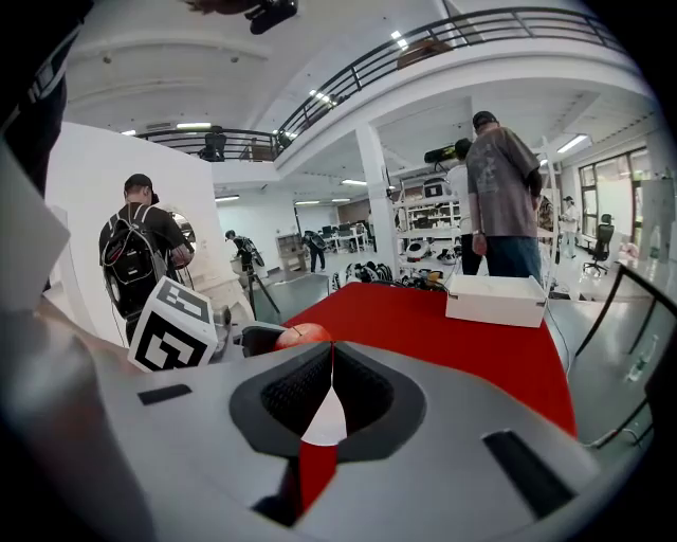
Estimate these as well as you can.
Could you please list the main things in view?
Gripper, table, boxes, people, shelves, chair, railing
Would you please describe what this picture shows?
A gripper is held in front of a table in a bright, two-level indoor workspace, with several people standing around and shelves in the background.
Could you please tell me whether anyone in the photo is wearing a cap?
Yes, someone in the photo is wearing a cap.
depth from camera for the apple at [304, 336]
About 0.6 ft from the camera.
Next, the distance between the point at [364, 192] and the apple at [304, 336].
Roughly 18.0 ft.
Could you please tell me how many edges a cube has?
Twelve edges
